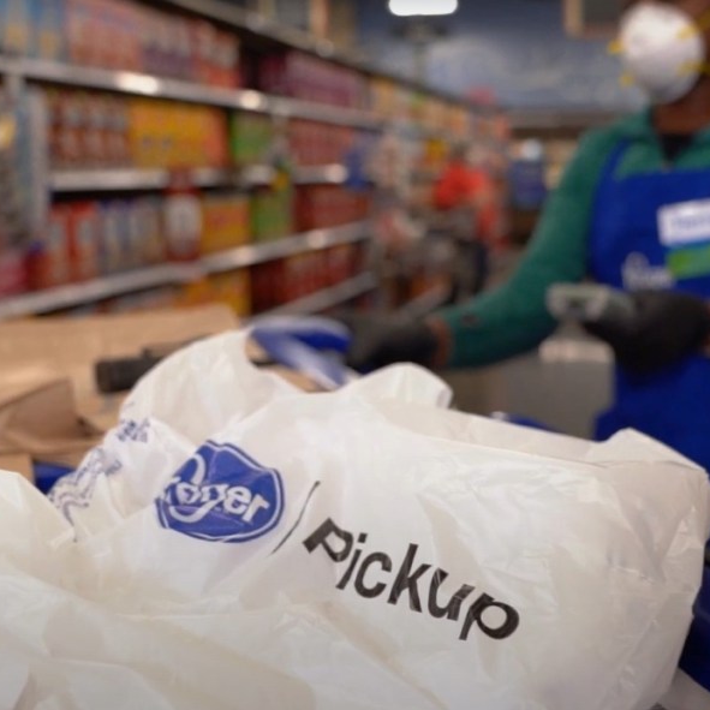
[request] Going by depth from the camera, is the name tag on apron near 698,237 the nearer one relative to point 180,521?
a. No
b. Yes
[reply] a. No
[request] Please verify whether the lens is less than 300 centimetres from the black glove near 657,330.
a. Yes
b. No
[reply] a. Yes
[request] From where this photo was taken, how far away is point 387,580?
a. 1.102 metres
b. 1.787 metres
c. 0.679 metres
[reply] a. 1.102 metres
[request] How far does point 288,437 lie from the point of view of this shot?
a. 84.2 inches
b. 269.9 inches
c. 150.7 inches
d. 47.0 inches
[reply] d. 47.0 inches
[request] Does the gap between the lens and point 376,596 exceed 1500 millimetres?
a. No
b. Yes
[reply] a. No
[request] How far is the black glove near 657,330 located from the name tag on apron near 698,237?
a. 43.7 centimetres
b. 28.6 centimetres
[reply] b. 28.6 centimetres
